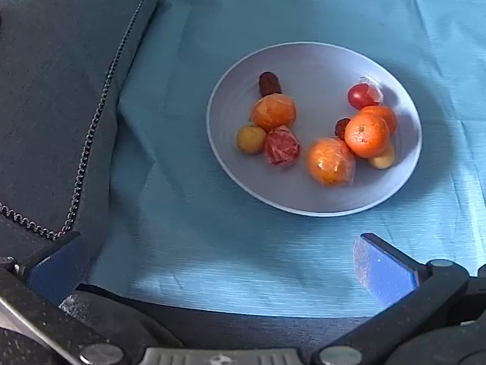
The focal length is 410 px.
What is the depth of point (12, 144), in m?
0.250
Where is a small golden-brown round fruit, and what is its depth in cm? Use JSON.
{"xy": [273, 111], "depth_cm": 35.9}
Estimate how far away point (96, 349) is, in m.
0.061
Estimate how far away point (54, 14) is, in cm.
31.1
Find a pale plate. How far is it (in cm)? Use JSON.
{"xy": [318, 74], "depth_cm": 40.7}
